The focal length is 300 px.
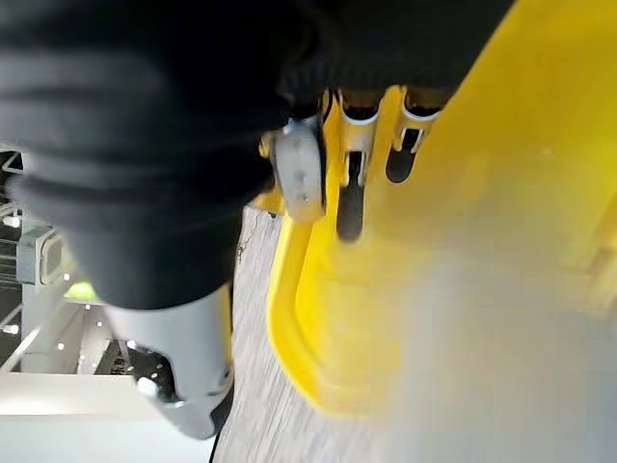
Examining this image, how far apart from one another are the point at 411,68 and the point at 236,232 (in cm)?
6.1

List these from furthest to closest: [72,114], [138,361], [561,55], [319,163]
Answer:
[561,55], [319,163], [138,361], [72,114]

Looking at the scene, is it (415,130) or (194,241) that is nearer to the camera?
(194,241)

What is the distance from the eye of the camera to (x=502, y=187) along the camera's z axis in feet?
0.758

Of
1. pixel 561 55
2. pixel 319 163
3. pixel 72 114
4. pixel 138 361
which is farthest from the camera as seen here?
pixel 561 55

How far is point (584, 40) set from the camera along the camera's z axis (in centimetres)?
19.1

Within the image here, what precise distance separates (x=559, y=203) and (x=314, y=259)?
176mm

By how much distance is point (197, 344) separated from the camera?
0.069 meters

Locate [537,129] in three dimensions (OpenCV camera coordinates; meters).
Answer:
(0.180, -0.085, 0.227)

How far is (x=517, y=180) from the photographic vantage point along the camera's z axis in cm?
22.8

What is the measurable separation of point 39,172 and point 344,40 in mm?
60

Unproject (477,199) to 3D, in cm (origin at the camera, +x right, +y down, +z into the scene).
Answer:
(14.0, -3.5, 23.5)

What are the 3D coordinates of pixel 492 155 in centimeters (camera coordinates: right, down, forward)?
(15.2, -6.9, 23.8)

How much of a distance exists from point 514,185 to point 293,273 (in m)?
0.179

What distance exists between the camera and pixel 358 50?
6.4cm

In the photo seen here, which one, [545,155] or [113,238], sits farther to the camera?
[545,155]

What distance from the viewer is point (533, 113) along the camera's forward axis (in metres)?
0.228

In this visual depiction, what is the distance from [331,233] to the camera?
0.237 meters

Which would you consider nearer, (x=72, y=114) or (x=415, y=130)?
(x=72, y=114)

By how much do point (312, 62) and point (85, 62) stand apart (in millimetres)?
42

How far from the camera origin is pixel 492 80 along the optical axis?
0.233 metres

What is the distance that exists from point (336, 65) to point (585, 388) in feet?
0.765

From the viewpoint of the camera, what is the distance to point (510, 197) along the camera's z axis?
0.228 meters
